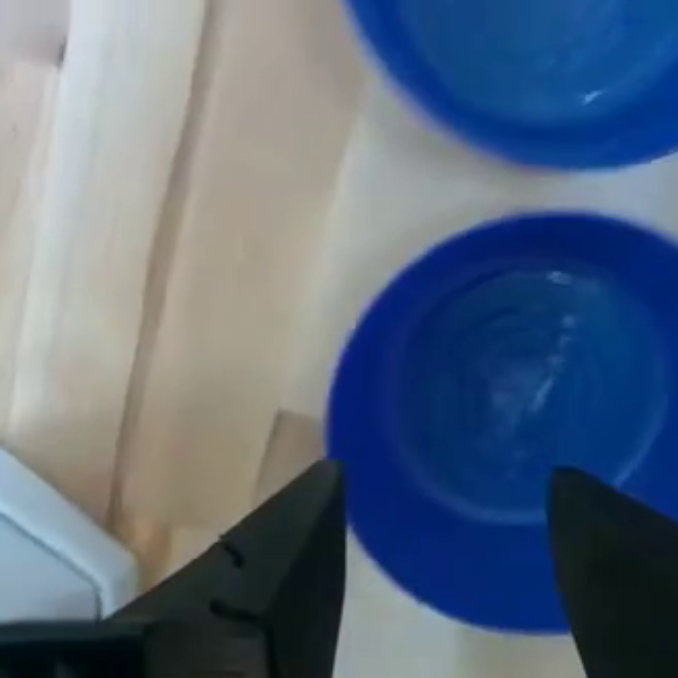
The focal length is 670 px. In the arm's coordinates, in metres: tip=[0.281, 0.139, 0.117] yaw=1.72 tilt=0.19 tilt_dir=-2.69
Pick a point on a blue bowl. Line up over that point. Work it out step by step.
Blue bowl: pixel (555, 348)
Where the gripper would land: (445, 380)
Gap right in the picture ≈ 0.034 m
Gap up in the picture ≈ 0.011 m
Picture right, in the arm's axes = (cos(yaw), sin(yaw)) = (cos(1.72), sin(1.72)) = (-0.149, 0.989)
Picture up, in the arm's axes = (-sin(yaw), cos(yaw)) = (-0.989, -0.149)
Move = gap right * picture right + gap up * picture up = 0.034 * (-0.149, 0.989) + 0.011 * (-0.989, -0.149) = (-0.016, 0.032) m
Target = tip + move = (0.281, 0.139) + (-0.016, 0.032) = (0.265, 0.171) m
Distance to move = sqrt((-0.016)^2 + 0.032^2) = 0.036 m
Lined up already (within 0.02 m)? 0.036 >= 0.02, so no
